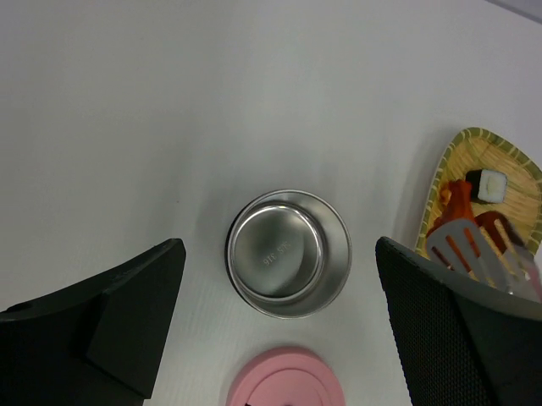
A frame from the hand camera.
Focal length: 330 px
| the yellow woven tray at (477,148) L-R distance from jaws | 0.255 m right |
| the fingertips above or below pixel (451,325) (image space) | above |
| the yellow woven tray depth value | 0.420 m |
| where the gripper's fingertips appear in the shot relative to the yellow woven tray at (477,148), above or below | below |
